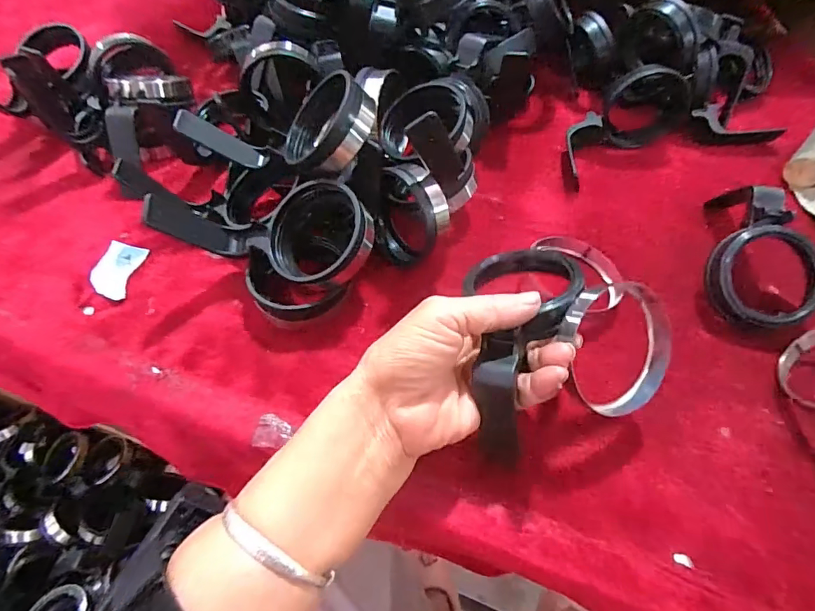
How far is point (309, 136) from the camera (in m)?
0.308
